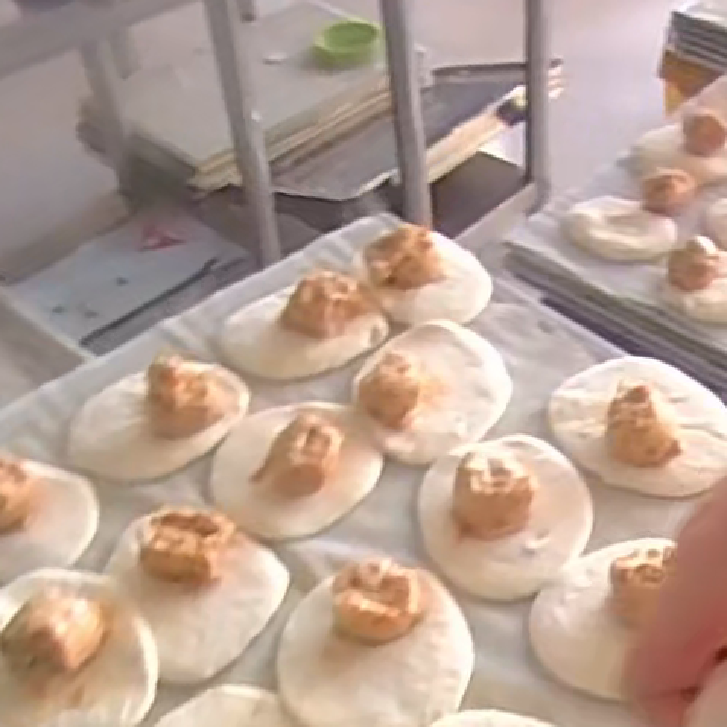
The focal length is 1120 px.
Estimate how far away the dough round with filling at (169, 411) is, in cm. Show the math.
Edge pixels: (74, 467), (235, 373)
Actual size ≈ 10.4 cm
Size in the image = √((235 − 74)² + (467 − 373)²) = 186 px
Depth = focal length × actual size / size in the image = 1120 × 10.4 / 186 = 62.6 cm
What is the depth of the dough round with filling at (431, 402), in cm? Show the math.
Edge pixels: (364, 424), (501, 355)
Actual size ≈ 8.9 cm
Size in the image = √((501 − 364)² + (424 − 355)²) = 153 px
Depth = focal length × actual size / size in the image = 1120 × 8.9 / 153 = 65.2 cm
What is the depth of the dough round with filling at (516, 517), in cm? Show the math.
Edge pixels: (416, 517), (593, 517)
Actual size ≈ 9.1 cm
Size in the image = 593 − 416 = 177 px
Depth = focal length × actual size / size in the image = 1120 × 9.1 / 177 = 57.6 cm
